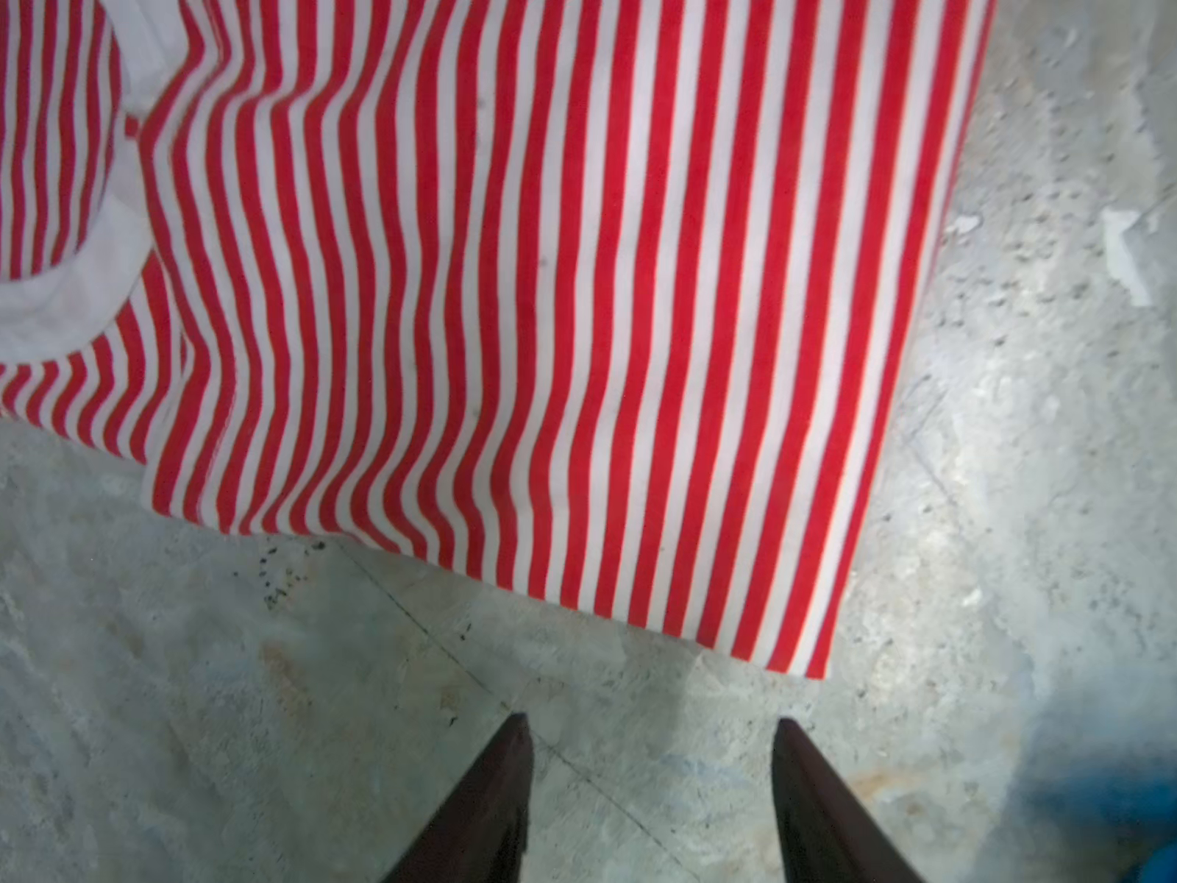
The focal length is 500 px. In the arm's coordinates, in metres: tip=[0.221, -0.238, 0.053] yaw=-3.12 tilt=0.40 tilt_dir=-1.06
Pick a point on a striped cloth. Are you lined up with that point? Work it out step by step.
Striped cloth: pixel (538, 271)
Spot straight below the gripper: (677, 630)
Offset right in the image ≈ -0.034 m
Offset up in the image ≈ 0.089 m
Image right, in the arm's axes = (cos(yaw), sin(yaw)) = (cos(-3.12), sin(-3.12)) = (-1.000, -0.022)
Image up, in the arm's axes = (-sin(yaw), cos(yaw)) = (0.022, -1.000)
Move = offset right × image right + offset up × image up = -0.034 × (-1.000, -0.022) + 0.089 × (0.022, -1.000) = (0.036, -0.088) m
New position = tip + move = (0.221, -0.238) + (0.036, -0.088) = (0.257, -0.326) m
Distance to move = √(0.036² + (-0.088)²) = 0.095 m
Lined up (within 0.02 m)? 0.095 ≥ 0.02, so no
